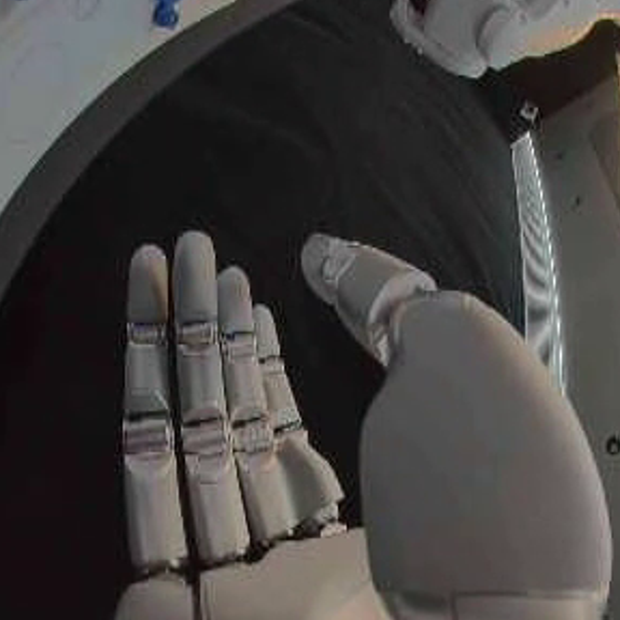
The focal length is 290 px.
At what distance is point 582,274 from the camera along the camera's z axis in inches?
54.62

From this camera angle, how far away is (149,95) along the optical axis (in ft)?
1.020

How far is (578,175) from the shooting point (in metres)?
1.623

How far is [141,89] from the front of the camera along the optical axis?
0.928 ft

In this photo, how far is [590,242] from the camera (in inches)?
54.79

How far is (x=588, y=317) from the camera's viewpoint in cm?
126.4
